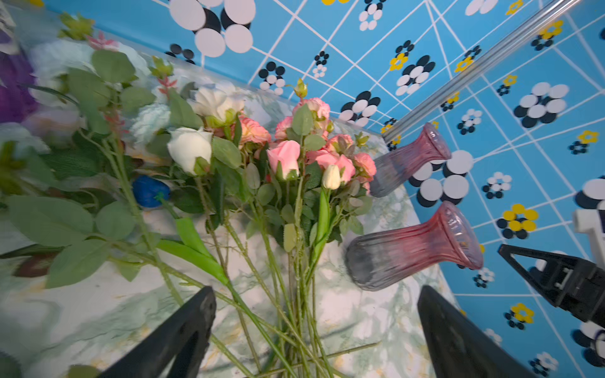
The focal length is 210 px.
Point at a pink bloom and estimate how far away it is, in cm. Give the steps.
Location: (284, 154)
Endpoints: (282, 141), (288, 173)
Size in pixels = √((288 − 282)² + (173 − 141)²) = 33 px
Real size ≈ 4.9 cm
Depth = focal length × real size ÷ size in pixels = 210 × 4.9 ÷ 33 = 31.2 cm
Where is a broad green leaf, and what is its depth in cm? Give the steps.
Location: (83, 257)
Endpoints: (68, 246), (84, 278)
Size in pixels = √((84 − 68)² + (278 − 246)²) = 36 px
Real size ≈ 3.0 cm
Depth = focal length × real size ÷ size in pixels = 210 × 3.0 ÷ 36 = 17.5 cm
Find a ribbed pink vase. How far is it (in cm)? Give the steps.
Location: (385, 256)
Endpoints: (353, 279), (472, 230)
Size in pixels = √((472 − 353)² + (279 − 230)²) = 129 px
Real size ≈ 23.0 cm
Depth = focal length × real size ÷ size in pixels = 210 × 23.0 ÷ 129 = 37.4 cm
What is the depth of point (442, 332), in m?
0.078
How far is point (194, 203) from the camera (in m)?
0.285
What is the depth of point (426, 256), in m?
0.363
